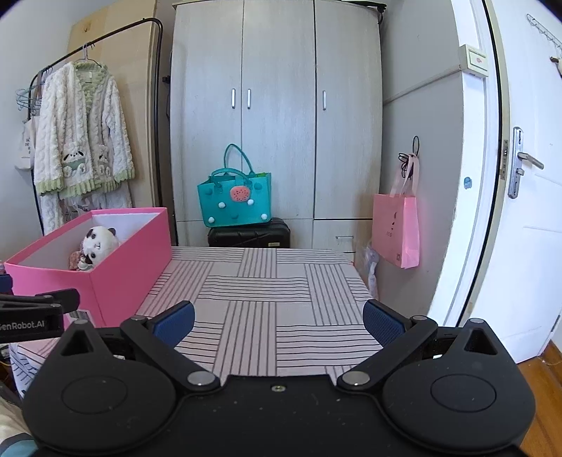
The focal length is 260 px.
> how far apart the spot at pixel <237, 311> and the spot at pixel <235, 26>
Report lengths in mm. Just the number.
1293
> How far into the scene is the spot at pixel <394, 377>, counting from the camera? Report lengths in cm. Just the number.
5
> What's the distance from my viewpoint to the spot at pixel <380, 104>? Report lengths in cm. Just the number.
112
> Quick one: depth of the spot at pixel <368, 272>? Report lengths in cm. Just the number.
128
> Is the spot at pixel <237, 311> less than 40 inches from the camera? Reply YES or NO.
YES
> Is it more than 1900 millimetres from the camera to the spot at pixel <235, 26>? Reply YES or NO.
NO
